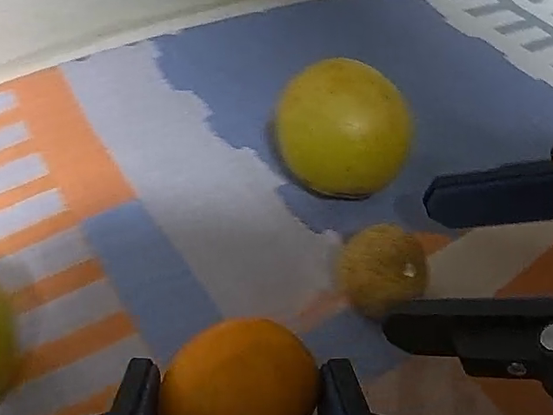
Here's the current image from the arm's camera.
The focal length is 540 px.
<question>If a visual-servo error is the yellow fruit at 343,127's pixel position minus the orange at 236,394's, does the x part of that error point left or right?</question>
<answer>right</answer>
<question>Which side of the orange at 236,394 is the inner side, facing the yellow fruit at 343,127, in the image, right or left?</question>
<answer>right</answer>
